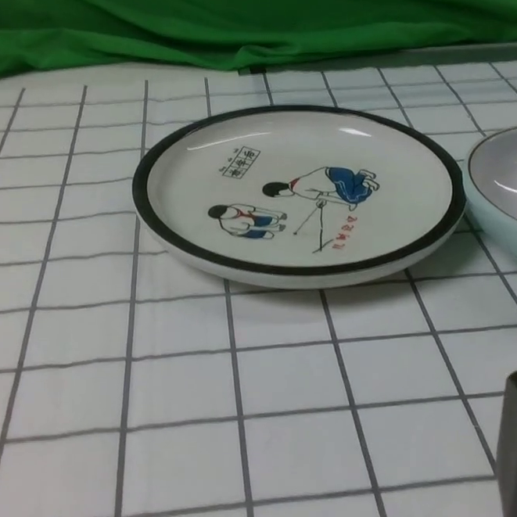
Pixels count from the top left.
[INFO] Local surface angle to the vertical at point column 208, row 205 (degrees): 88
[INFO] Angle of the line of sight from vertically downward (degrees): 53
